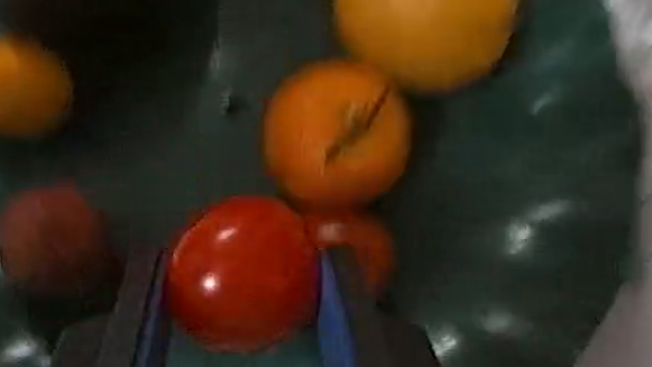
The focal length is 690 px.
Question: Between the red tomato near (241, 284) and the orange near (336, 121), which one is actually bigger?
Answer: The orange

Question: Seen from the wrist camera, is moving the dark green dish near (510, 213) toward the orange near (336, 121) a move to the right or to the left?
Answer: Left

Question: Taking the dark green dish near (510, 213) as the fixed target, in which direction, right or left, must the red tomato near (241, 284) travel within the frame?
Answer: Right

